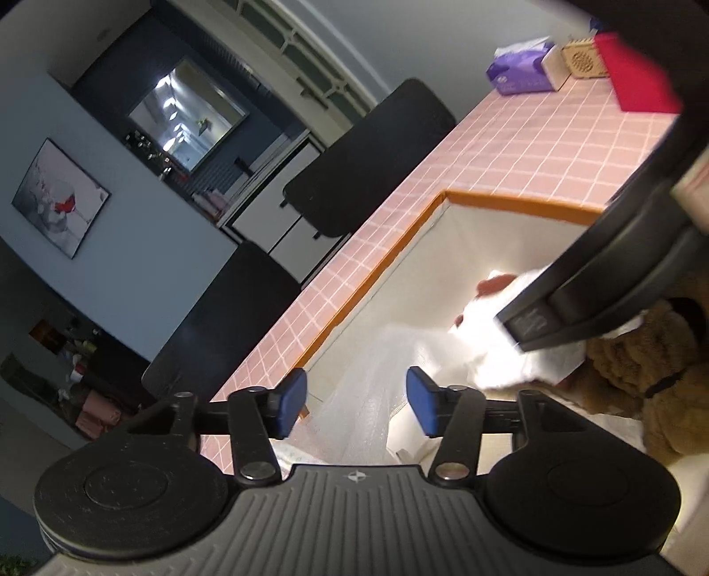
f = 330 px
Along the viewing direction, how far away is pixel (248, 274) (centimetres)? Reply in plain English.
The estimated depth of pixel (248, 274) from the camera is 63 centimeters.
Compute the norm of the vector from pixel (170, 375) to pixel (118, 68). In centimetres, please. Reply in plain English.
Pixel (170, 375) and pixel (118, 68) sit about 242 centimeters from each other.
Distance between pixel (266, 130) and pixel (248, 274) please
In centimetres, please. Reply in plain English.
The 3D distance between pixel (266, 130) and pixel (248, 274) comes to 197 centimeters.
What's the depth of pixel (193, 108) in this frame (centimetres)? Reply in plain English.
Along the camera's viewing axis, pixel (193, 108) is 188 centimeters out.
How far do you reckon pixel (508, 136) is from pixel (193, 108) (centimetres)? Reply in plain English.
The distance separating pixel (508, 136) and pixel (193, 108) is roughly 227 centimeters.
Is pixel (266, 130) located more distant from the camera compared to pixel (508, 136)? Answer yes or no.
Yes
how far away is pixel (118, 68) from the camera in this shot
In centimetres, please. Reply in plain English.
Pixel (118, 68) sits 149 centimeters from the camera.
